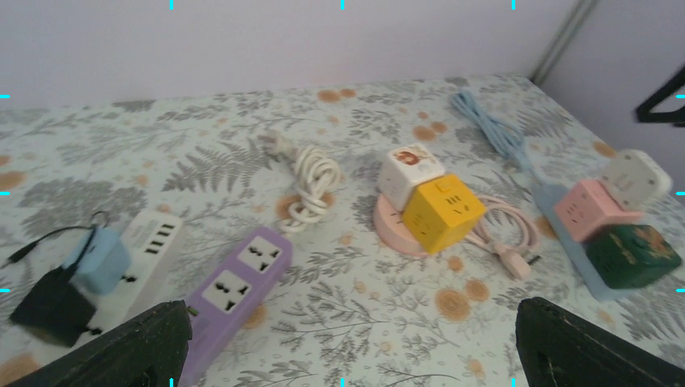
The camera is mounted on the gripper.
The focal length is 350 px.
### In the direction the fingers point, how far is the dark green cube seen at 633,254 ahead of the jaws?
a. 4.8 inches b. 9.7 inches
b. 9.7 inches

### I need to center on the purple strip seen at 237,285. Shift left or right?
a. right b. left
b. left

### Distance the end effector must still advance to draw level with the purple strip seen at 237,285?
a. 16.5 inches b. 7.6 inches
b. 7.6 inches

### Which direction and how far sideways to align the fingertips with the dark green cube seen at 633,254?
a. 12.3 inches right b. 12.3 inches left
a. 12.3 inches right

